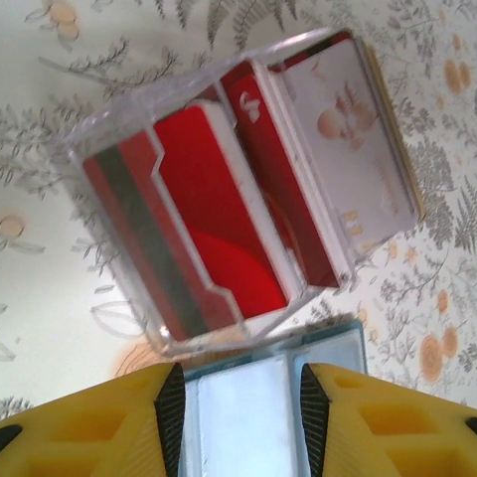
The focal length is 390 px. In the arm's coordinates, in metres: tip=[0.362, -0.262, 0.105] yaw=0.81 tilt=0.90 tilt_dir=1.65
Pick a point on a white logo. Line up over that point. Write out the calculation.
White logo: at (250, 106)
Going straight down, the gripper lands at: (107, 351)
Error right in the image ≈ 0.022 m
Error up in the image ≈ 0.089 m
Image right, in the arm's axes = (cos(yaw), sin(yaw)) = (cos(0.81), sin(0.81)) = (0.689, 0.724)
Image up, in the arm's axes = (-sin(yaw), cos(yaw)) = (-0.724, 0.689)
Move = error right · image right + error up · image up = 0.022 · (0.689, 0.724) + 0.089 · (-0.724, 0.689) = (-0.049, 0.077) m
New position = tip + move = (0.362, -0.262) + (-0.049, 0.077) = (0.313, -0.185) m
Distance to move = √((-0.049)² + 0.077²) = 0.091 m
Lined up to begin with (within 0.02 m)? 0.091 ≥ 0.02, so no
